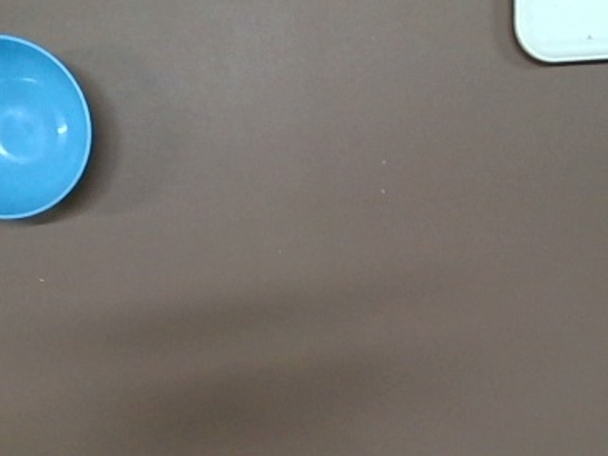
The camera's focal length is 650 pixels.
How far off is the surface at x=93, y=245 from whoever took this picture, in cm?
The camera is separated from the surface at x=93, y=245 by 54.2 cm.
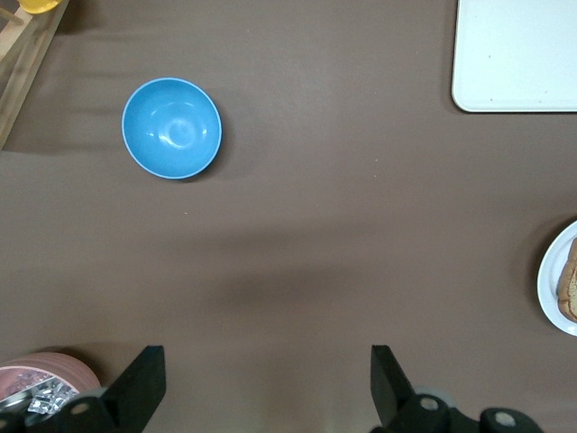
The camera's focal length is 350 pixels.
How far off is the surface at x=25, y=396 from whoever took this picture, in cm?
The camera is separated from the surface at x=25, y=396 by 56.7 cm.
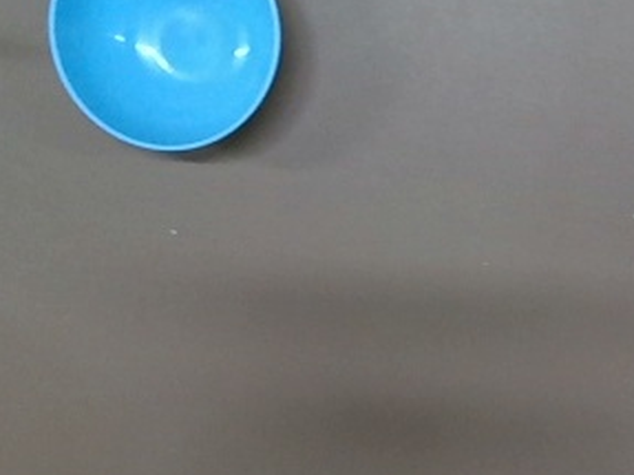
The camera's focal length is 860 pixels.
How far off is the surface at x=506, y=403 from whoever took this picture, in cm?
The camera is separated from the surface at x=506, y=403 by 56.3 cm.
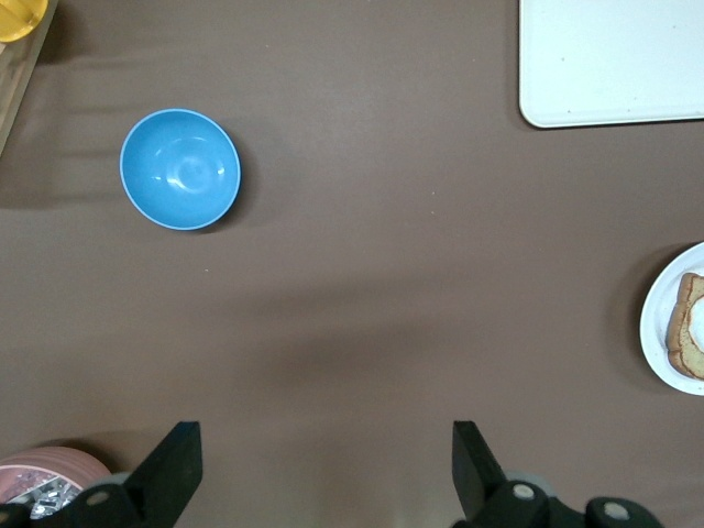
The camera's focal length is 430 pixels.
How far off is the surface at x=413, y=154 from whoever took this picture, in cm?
The camera is separated from the surface at x=413, y=154 by 54.1 cm.
